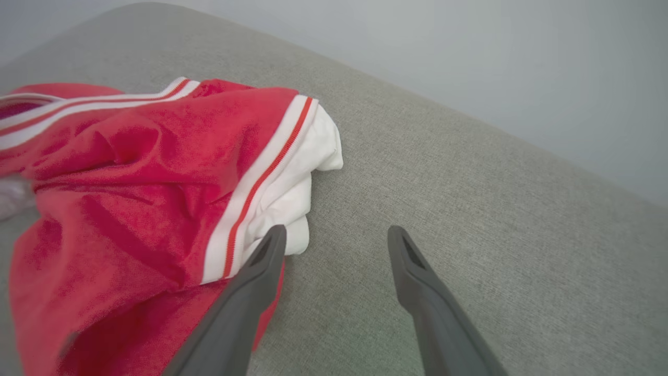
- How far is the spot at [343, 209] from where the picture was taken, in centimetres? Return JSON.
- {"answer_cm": 19.5}
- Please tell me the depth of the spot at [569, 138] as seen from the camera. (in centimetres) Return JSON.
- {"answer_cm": 36.9}
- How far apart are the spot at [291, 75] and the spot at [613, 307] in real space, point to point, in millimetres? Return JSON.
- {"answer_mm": 345}
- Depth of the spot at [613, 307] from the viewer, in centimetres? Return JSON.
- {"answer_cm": 16.8}
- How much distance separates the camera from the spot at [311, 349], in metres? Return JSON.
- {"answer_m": 0.150}
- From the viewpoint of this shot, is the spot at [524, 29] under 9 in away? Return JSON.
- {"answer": false}
